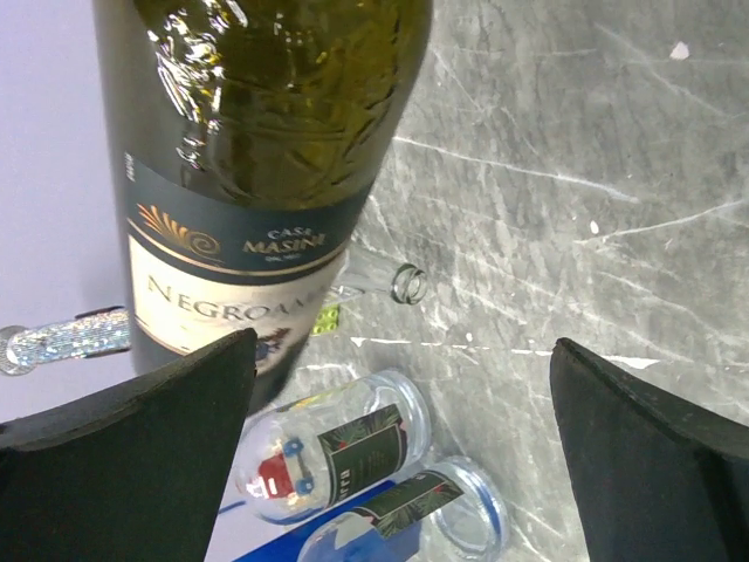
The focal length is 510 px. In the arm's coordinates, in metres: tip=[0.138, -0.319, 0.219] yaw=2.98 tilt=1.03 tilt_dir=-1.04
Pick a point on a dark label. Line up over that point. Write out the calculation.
Dark label: pixel (364, 445)
Spot straight below the gripper: (674, 276)
Offset right in the picture: about -0.202 m
Offset up in the picture: about -0.158 m
Picture right, in the arm's axes = (cos(yaw), sin(yaw)) = (cos(2.98), sin(2.98)) = (-0.987, 0.161)
Picture up, in the arm's axes = (-sin(yaw), cos(yaw)) = (-0.161, -0.987)
Move = offset right * picture right + offset up * picture up = -0.202 * (-0.987, 0.161) + (-0.158) * (-0.161, -0.987) = (0.225, 0.123) m
New position = tip + move = (0.138, -0.319) + (0.225, 0.123) = (0.363, -0.196) m
Length of the move = sqrt(0.225^2 + 0.123^2) = 0.256 m
Lined up before the move (within 0.02 m)? 0.256 >= 0.02, so no
